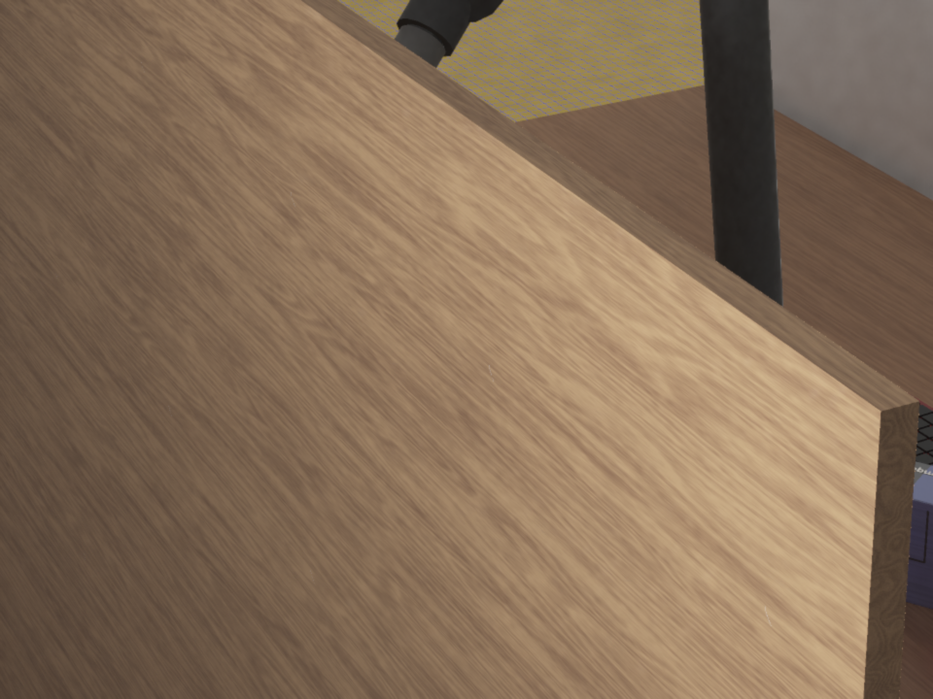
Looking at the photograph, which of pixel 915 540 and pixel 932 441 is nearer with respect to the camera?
pixel 915 540

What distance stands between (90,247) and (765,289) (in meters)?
0.58

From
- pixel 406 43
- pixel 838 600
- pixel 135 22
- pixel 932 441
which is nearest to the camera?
pixel 838 600

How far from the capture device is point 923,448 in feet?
7.42

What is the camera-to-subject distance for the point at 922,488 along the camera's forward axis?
6.667ft

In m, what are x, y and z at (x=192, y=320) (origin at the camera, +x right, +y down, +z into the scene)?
(-0.210, -0.022, 1.940)

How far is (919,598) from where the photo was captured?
2051 millimetres

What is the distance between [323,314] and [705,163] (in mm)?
1315

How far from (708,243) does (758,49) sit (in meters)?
0.80

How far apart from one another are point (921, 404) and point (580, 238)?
1.11 m

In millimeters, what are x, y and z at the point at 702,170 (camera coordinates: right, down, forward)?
(271, -206, 2904)

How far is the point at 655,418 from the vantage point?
127.0cm

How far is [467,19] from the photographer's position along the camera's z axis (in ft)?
6.75

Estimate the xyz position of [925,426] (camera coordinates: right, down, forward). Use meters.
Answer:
(0.418, 0.070, 2.299)

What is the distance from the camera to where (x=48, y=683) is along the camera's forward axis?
2680 millimetres

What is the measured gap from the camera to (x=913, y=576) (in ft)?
6.71

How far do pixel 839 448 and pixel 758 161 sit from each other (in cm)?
87.7

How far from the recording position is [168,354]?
2019 millimetres

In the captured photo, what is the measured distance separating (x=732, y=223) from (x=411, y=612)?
0.51 metres

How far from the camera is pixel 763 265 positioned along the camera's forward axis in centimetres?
200.8

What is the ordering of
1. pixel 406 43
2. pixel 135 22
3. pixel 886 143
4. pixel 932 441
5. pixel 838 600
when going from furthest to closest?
pixel 886 143
pixel 932 441
pixel 406 43
pixel 135 22
pixel 838 600

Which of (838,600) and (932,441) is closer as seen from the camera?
(838,600)

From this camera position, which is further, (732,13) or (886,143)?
(886,143)
